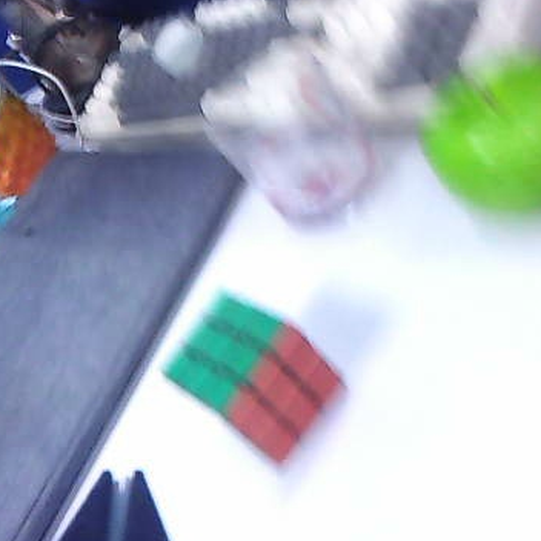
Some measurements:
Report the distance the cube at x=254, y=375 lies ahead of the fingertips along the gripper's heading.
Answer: 17.6 cm more.
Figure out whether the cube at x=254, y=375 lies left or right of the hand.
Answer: I'd say right.
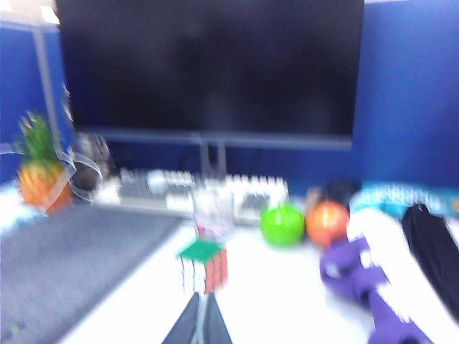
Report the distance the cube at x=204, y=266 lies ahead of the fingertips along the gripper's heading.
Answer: 24.0 cm more.
